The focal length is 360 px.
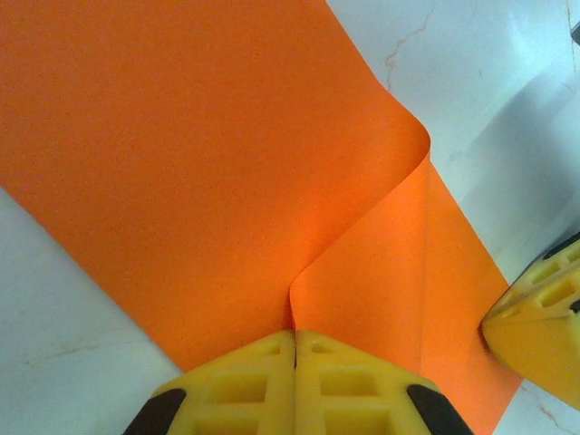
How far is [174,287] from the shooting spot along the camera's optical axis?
0.288 feet

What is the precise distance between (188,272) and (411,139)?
0.273 ft

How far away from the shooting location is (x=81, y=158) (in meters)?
0.081

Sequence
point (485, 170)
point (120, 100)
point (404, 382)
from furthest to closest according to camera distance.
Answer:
point (485, 170) → point (120, 100) → point (404, 382)

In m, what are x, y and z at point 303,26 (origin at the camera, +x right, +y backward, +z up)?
(0.004, -0.105, 0.057)

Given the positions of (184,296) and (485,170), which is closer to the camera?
(184,296)

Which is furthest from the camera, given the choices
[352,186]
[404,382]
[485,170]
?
[485,170]

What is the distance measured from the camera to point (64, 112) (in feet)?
0.264

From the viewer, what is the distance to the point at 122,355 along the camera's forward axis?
0.083 meters

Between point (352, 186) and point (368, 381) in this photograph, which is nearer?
point (368, 381)

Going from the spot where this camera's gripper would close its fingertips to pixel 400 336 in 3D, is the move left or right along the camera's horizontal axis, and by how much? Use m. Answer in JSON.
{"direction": "right", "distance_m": 0.032}

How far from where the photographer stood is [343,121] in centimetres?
10.9

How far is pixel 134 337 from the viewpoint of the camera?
3.31 inches

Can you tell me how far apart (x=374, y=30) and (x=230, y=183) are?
71mm

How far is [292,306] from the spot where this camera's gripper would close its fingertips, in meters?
0.011

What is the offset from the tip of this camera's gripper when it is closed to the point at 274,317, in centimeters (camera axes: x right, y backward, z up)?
(-0.6, -0.3, 0.8)

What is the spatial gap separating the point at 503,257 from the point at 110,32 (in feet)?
0.481

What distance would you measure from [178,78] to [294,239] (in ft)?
0.171

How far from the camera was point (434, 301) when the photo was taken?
0.390 ft

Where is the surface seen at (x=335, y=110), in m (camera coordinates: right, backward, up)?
(0.014, -0.108, 0.033)

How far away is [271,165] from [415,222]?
5.1cm

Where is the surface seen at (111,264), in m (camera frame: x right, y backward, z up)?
(-0.042, -0.083, -0.011)

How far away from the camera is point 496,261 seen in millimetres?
132

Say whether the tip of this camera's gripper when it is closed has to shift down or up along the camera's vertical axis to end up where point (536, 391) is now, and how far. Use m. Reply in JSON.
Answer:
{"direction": "down", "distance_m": 0.033}

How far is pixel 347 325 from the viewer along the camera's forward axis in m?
0.103

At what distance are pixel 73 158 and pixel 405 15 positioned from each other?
0.112 m

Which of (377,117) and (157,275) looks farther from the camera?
(377,117)
